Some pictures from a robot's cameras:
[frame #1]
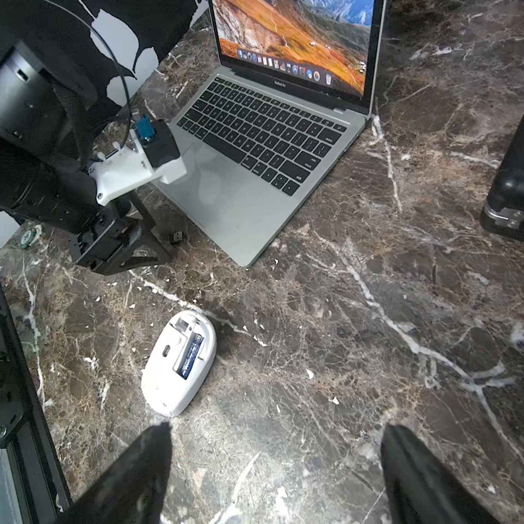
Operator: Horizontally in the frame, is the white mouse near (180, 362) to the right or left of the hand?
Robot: left
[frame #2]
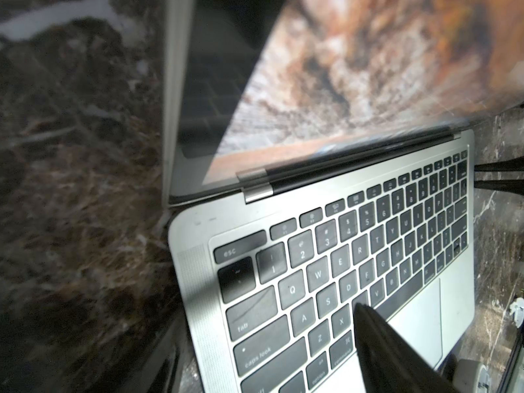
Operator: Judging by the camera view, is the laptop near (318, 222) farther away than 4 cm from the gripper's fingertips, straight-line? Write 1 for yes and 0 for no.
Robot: 1
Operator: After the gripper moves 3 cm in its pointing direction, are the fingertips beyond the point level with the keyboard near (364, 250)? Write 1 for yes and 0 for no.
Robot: 0
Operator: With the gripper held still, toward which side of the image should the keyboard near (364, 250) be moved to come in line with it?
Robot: left
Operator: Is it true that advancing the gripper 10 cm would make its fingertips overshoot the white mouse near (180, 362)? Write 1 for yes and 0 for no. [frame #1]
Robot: 0
